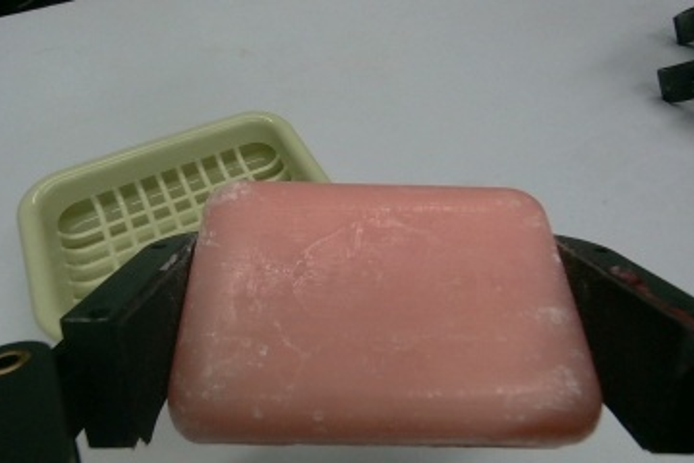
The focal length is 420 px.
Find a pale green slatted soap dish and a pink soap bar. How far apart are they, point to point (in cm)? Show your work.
Pale green slatted soap dish: at (120, 201), depth ≈ 19.2 cm
Pink soap bar: at (382, 326), depth ≈ 7.2 cm
Difference across the image ≈ 11.0 cm
Depth difference = 19.2 - 7.2 = 12.0 cm
Distance = sqrt(difference across the image^2 + depth difference^2) = sqrt(11.0^2 + 12.0^2) = 16.3 cm
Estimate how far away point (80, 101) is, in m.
0.252
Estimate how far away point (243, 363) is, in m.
0.069
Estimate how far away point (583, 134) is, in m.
0.256
